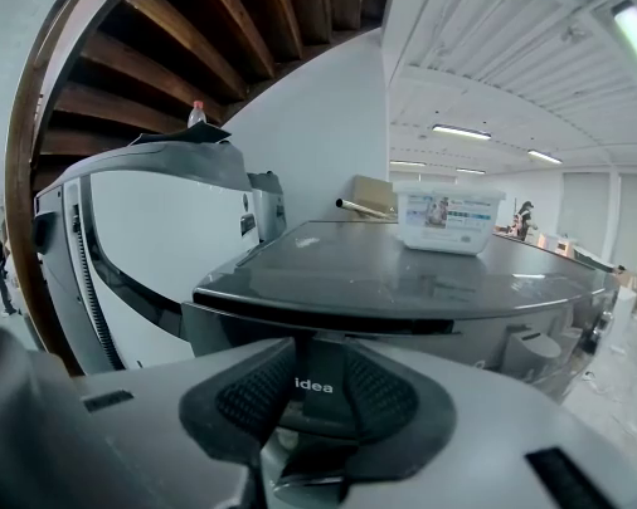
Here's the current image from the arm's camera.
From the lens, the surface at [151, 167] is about 26.7 cm away.
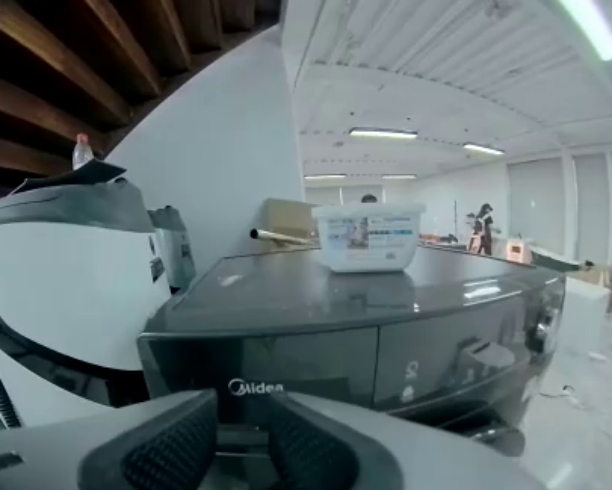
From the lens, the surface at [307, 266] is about 41.8 cm away.
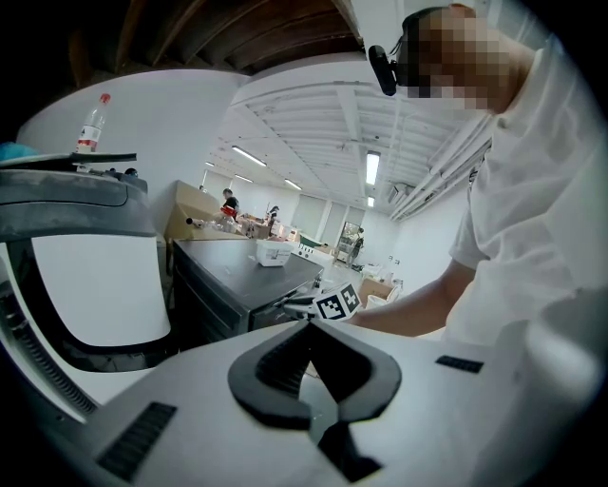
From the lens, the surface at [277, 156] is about 361.2 cm away.
